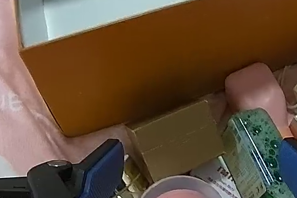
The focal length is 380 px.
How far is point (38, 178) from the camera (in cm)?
8.9
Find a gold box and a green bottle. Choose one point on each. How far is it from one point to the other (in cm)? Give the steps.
Gold box: at (175, 140), depth ~ 26.4 cm
Green bottle: at (257, 164), depth ~ 25.3 cm
Gap across the image ~ 5.9 cm
Depth gap = 26.4 - 25.3 = 1.1 cm
Total distance = sqrt(gap across the image**2 + depth gap**2) = sqrt(5.9**2 + 1.1**2) = 6.0 cm
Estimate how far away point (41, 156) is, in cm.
27.4
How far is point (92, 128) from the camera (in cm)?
30.9
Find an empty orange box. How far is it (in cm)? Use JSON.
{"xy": [198, 67], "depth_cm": 30.4}
